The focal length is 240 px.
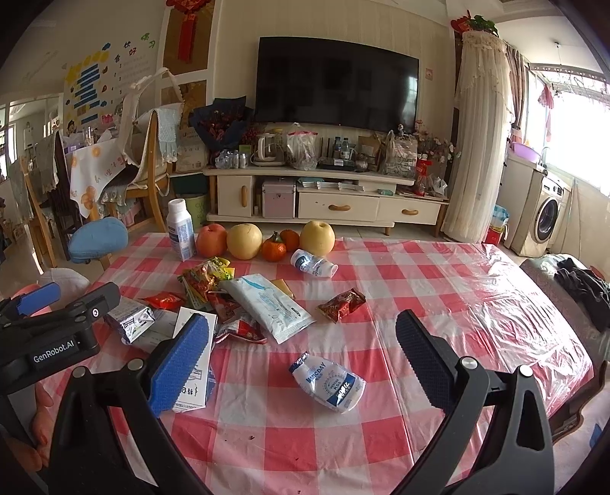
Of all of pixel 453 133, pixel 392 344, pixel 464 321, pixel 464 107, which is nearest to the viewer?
pixel 392 344

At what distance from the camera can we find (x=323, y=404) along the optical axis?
0.739 feet

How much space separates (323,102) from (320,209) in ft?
2.579

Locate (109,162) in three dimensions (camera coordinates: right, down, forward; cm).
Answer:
(-119.5, -53.7, 101.4)

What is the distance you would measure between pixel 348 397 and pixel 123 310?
13.12 inches

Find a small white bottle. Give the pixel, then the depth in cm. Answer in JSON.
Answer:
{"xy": [313, 263], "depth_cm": 47.5}

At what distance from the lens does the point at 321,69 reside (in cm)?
129.6

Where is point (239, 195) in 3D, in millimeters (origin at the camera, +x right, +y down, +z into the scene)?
(-413, -350, 1493)

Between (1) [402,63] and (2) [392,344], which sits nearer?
(2) [392,344]

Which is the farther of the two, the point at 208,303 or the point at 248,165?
the point at 248,165

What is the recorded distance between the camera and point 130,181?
1.183 m

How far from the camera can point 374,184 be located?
1.531 metres

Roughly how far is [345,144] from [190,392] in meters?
1.690

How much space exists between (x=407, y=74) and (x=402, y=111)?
0.337 m

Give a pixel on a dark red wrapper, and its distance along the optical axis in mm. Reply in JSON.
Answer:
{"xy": [341, 303], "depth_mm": 367}

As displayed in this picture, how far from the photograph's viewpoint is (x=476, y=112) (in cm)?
110.6

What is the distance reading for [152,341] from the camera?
25.9 cm

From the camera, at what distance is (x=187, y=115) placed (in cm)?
143.4

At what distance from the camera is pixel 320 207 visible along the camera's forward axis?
1544 millimetres
